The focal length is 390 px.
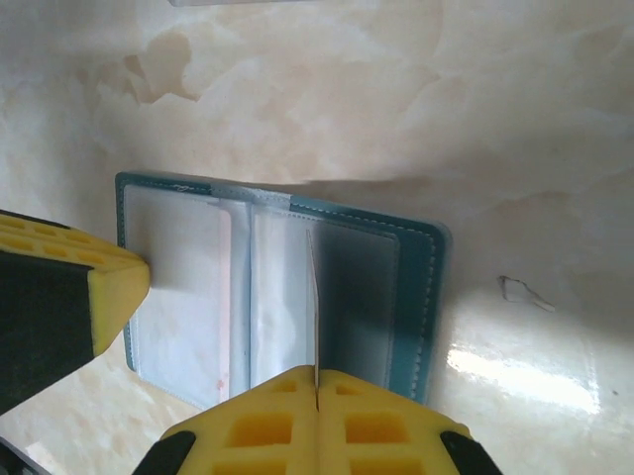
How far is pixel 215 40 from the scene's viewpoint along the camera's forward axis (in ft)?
0.48

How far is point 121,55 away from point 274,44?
0.08 meters

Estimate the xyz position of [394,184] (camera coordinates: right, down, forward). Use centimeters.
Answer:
(2.5, -1.8, 12.5)

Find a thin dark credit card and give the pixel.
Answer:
[316,336]

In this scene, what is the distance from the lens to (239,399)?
0.245 ft

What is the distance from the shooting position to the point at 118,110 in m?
0.18

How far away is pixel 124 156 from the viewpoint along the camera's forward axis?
183mm

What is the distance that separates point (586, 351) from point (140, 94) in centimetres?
19.2

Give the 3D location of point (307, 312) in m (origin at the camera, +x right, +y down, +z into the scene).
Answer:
(-0.003, 0.025, 0.139)

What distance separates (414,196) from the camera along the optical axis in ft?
0.40

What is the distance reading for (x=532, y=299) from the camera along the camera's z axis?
0.370ft

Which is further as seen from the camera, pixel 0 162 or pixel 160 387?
pixel 0 162

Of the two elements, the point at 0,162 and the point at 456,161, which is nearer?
the point at 456,161

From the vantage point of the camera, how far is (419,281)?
0.405ft

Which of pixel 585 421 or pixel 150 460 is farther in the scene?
pixel 585 421

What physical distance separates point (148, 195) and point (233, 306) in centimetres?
6.4

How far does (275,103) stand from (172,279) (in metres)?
0.09

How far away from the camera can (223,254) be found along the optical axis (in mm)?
152
